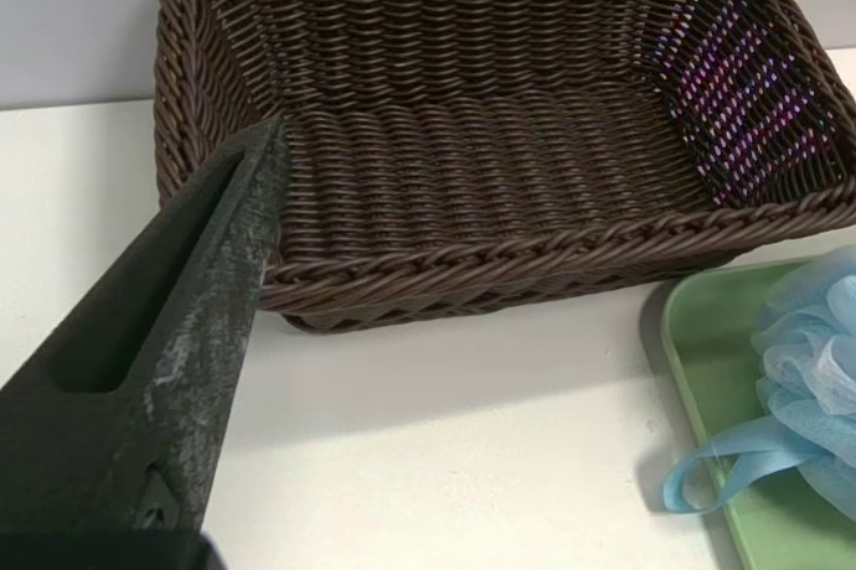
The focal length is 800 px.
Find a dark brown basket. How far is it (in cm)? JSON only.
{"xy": [557, 97], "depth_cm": 46.9}
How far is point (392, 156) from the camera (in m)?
0.43
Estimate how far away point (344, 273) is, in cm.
28.0
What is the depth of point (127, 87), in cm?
43.5
